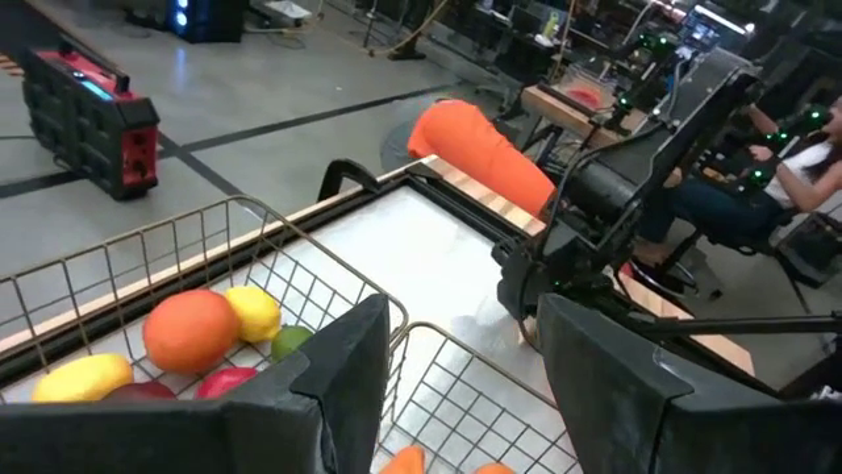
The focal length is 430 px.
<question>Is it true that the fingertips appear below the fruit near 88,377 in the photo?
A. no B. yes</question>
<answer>A</answer>
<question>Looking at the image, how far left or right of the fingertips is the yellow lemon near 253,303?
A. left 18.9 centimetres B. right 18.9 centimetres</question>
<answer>A</answer>
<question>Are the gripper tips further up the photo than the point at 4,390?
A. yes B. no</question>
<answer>A</answer>
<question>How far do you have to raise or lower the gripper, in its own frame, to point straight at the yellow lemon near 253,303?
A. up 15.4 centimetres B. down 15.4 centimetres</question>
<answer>B</answer>
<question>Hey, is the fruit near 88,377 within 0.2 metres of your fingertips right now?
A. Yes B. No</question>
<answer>B</answer>
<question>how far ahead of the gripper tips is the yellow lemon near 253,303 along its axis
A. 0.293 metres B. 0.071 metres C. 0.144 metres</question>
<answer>A</answer>
